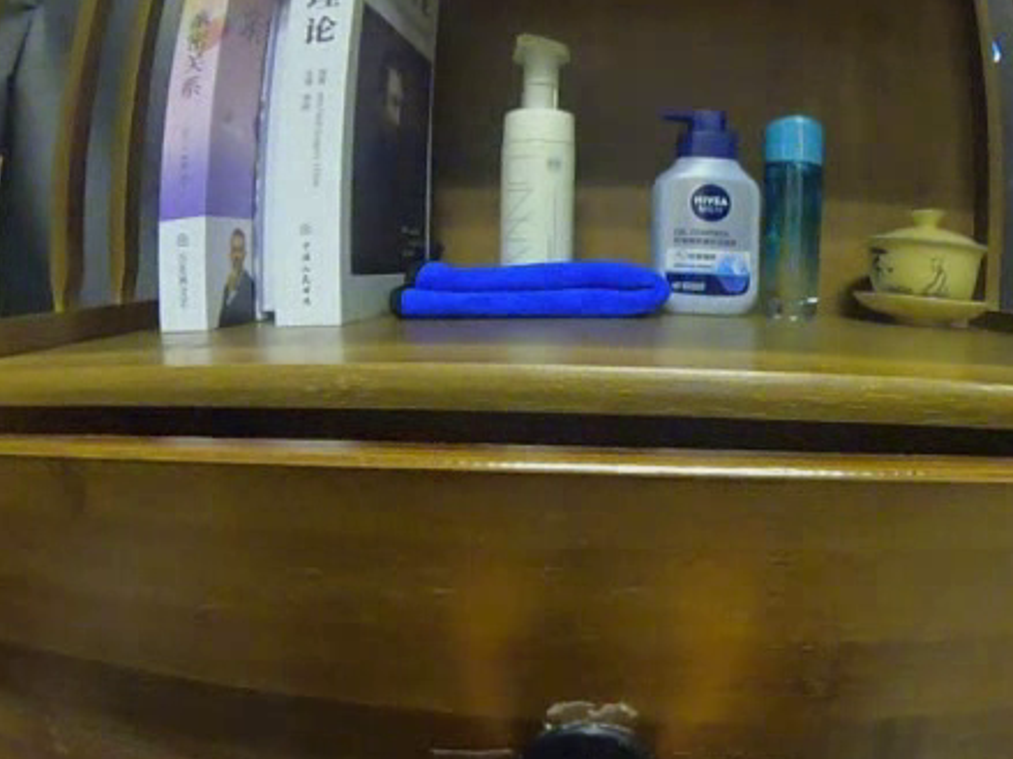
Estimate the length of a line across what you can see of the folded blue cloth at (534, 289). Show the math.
Actual size ≈ 13.5 cm
Endpoints: (402, 291), (667, 288)
Size in the image = √((667 - 402)² + (291 - 288)²) = 265 px
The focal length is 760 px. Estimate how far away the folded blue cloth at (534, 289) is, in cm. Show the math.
Distance from the camera = focal length × actual size / size in the image = 760 × 13.5 / 265 = 38.7 cm
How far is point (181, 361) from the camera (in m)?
0.21
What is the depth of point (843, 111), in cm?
46.8
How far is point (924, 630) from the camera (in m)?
0.13
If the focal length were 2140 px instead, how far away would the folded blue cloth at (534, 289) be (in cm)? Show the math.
Distance from the camera = focal length × actual size / size in the image = 2140 × 13.5 / 265 = 109.0 cm
